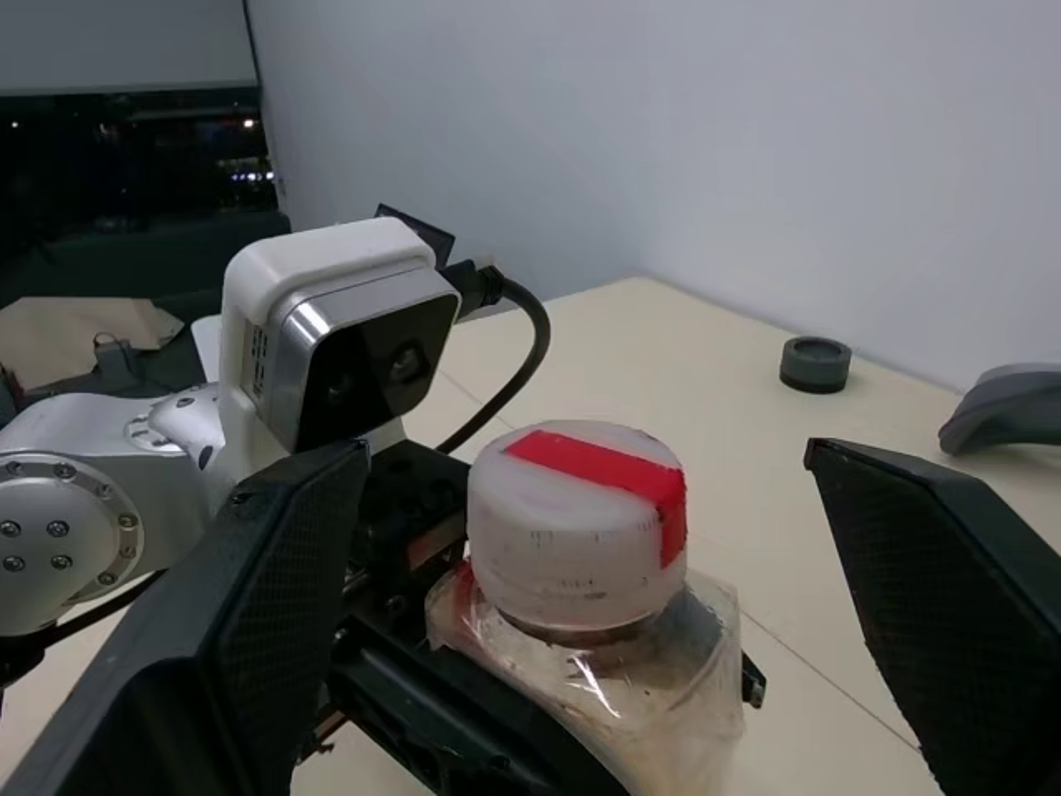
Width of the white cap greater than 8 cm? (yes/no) no
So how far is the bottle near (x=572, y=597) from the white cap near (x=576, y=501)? 1.5 cm
